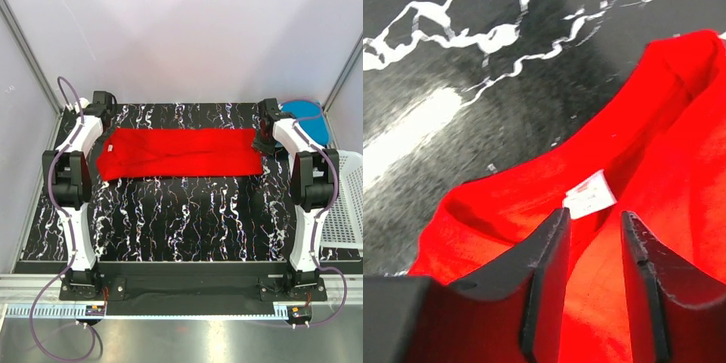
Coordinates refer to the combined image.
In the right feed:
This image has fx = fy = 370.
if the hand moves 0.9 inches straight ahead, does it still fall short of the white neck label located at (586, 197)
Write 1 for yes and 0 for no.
1
